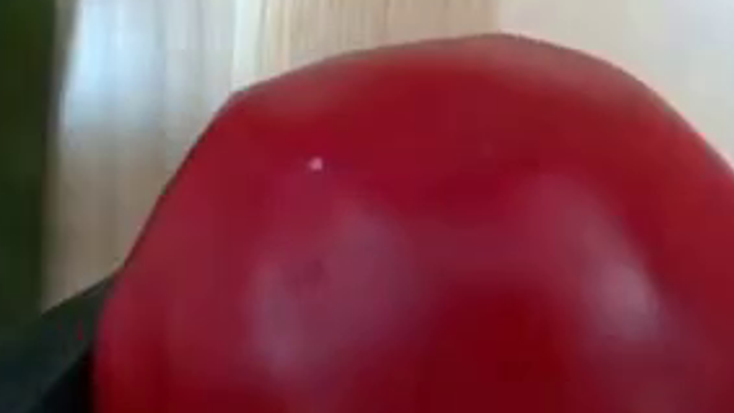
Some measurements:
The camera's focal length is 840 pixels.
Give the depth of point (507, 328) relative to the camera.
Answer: approx. 6.4 cm
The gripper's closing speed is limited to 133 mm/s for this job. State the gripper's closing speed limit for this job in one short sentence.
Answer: The closing speed limit is 133 mm/s.
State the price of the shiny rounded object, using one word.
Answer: Unknown
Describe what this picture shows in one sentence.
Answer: A blurry close-up shows a large, shiny, rounded red object in front of a pale, wood-toned background, with dark areas along the left side.
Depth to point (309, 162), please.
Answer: approx. 6.6 cm
